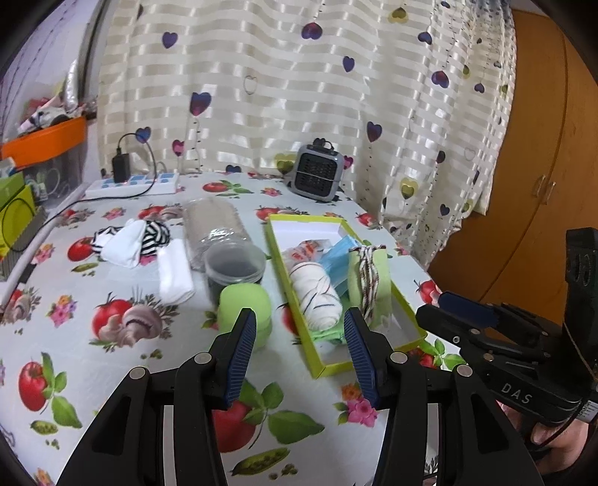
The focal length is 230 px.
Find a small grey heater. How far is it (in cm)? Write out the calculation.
Position in the image: (314, 176)
Edge pixels: (295, 160), (340, 179)
Span in pixels = sqrt((340 - 295)^2 + (179 - 160)^2) = 49 px
Physical span: about 12.0 cm
Depth = focal length * physical span / span in pixels = 230 * 12.0 / 49 = 56.3 cm
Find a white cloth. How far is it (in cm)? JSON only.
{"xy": [177, 287], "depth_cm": 24.7}
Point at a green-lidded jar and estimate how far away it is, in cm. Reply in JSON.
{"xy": [235, 297], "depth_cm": 20.5}
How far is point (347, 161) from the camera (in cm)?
69.9
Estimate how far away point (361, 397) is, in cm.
20.4
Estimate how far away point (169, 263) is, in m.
0.272
